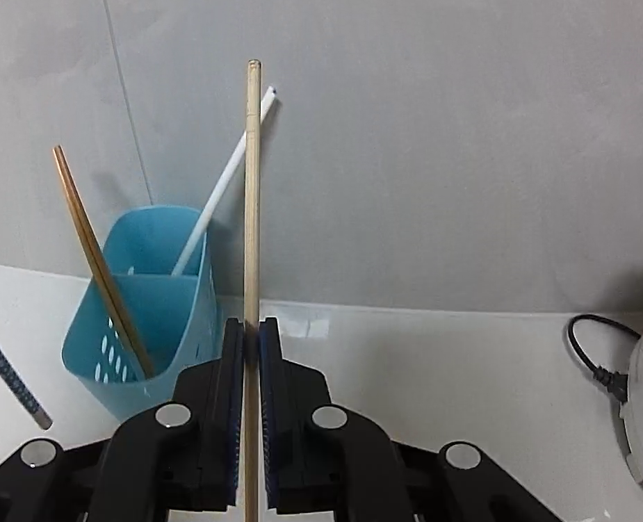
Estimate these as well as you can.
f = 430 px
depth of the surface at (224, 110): 28 cm.
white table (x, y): (418, 366)
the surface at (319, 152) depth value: 30 cm.
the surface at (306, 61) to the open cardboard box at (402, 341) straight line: Open cardboard box not found.
